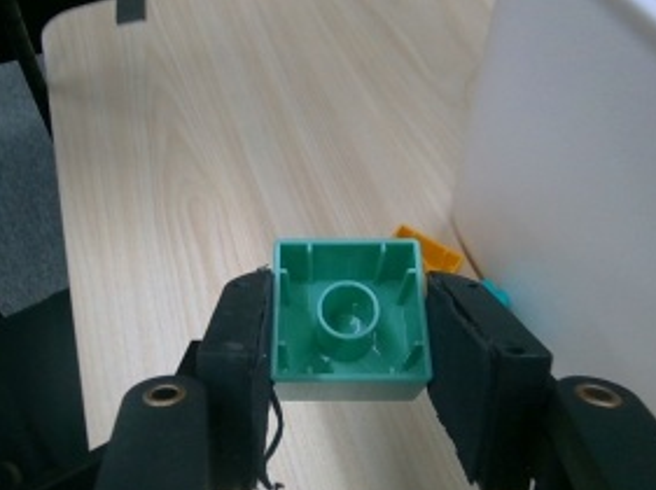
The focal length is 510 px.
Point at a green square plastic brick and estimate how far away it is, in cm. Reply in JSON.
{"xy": [351, 339], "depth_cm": 9.2}
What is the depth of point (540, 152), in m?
0.150
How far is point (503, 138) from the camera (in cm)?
16.8
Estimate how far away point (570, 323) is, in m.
0.169
